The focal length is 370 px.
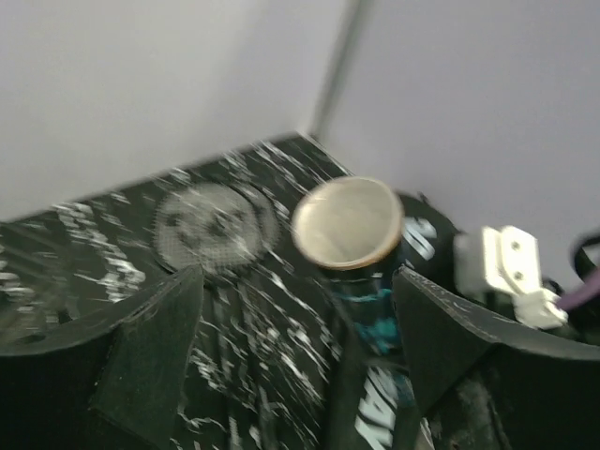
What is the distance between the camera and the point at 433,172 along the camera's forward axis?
34.22 inches

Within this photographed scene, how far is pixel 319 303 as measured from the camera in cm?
63.6

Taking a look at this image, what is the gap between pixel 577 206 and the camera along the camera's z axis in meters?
0.693

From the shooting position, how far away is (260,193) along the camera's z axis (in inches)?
31.13

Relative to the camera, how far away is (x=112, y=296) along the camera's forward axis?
54.6 cm

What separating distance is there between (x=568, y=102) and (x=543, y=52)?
0.324ft

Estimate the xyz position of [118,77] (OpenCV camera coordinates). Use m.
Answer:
(-0.285, -0.236, 0.565)

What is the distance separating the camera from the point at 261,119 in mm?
872

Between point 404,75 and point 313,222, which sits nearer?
point 313,222

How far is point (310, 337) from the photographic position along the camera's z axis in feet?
1.923

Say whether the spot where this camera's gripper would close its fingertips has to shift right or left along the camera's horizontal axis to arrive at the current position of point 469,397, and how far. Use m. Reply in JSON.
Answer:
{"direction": "right", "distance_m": 0.038}

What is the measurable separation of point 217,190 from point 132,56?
0.933 ft

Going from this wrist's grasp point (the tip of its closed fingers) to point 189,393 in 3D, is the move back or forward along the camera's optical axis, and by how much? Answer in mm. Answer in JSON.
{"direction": "forward", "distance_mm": 333}

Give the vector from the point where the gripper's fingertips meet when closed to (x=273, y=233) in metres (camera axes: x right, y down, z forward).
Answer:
(-0.053, -0.009, 0.566)

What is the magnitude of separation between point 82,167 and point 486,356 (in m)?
0.703

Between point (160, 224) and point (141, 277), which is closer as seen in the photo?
point (141, 277)

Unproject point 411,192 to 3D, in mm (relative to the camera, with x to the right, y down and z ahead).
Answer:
(281, -92, 934)

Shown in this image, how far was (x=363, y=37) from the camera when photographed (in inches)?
33.67

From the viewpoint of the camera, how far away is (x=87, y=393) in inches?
2.70

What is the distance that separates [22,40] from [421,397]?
587mm

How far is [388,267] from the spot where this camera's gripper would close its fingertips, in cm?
9.3

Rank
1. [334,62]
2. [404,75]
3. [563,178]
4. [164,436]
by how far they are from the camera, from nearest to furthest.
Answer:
[164,436] → [563,178] → [404,75] → [334,62]

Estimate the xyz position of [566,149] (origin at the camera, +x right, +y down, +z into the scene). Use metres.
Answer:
(0.492, -0.147, 0.670)

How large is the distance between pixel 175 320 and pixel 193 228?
58.2cm

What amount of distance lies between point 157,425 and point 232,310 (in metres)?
0.494

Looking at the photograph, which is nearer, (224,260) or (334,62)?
(224,260)

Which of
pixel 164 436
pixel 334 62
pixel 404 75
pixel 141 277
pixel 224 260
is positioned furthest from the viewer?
pixel 334 62
